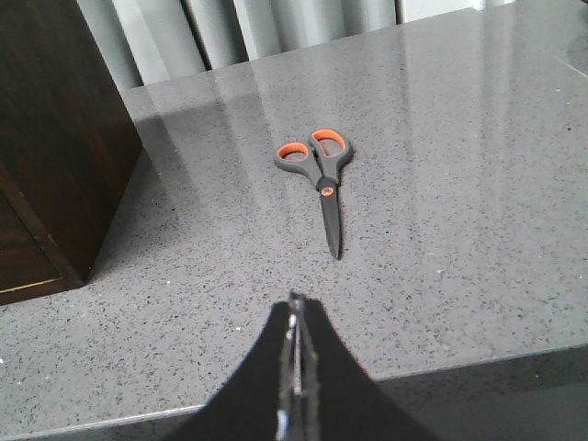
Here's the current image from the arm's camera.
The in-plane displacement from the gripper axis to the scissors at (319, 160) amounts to 26 mm right and 40 mm down.
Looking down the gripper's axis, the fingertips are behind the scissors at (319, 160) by 344 mm.
